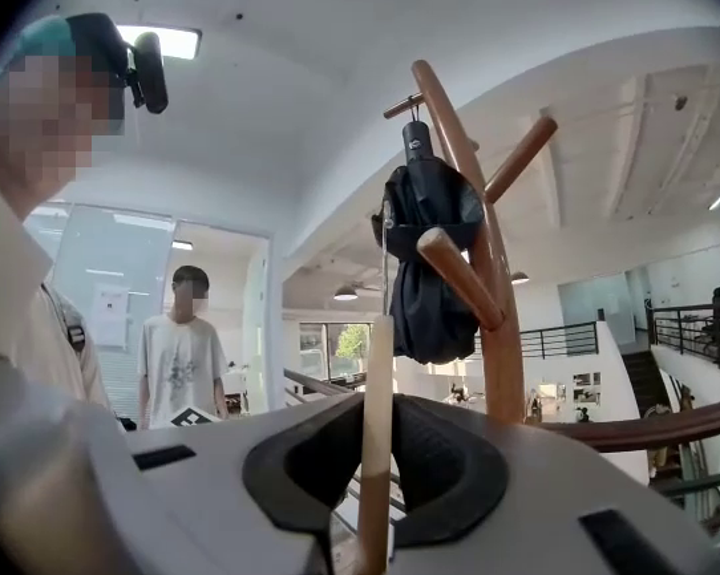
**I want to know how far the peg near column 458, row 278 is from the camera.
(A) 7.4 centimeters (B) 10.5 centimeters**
(B)

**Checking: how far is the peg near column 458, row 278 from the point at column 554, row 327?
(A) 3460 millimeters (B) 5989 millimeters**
(B)

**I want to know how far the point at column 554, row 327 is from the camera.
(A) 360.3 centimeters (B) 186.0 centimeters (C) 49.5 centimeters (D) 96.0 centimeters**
(A)

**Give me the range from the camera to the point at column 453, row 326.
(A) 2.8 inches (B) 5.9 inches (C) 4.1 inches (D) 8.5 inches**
(B)

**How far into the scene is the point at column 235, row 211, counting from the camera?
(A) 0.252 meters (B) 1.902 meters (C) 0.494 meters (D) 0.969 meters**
(B)

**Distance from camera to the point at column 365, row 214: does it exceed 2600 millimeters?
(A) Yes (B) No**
(B)

